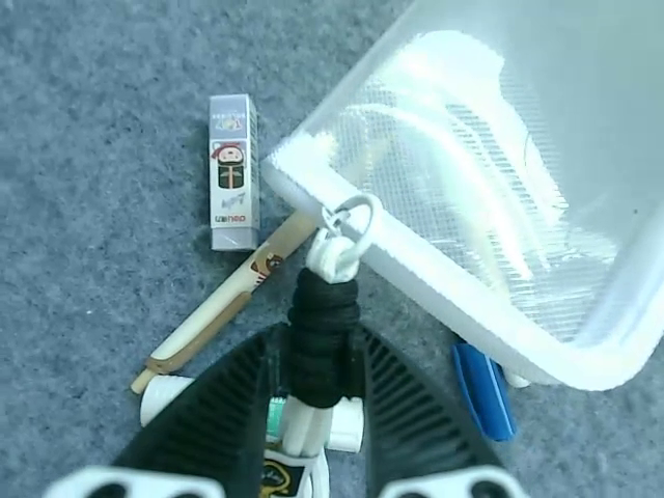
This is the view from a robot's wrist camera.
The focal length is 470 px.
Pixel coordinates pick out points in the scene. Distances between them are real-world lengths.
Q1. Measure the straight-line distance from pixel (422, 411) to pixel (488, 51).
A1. approximately 16.5 cm

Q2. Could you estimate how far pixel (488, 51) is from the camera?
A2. approximately 20.0 cm

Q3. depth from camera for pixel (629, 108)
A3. approximately 20.1 cm

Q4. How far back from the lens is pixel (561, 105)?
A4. approximately 20.0 cm

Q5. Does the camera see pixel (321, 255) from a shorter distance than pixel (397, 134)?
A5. yes

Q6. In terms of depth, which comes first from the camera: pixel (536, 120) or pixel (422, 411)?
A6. pixel (422, 411)

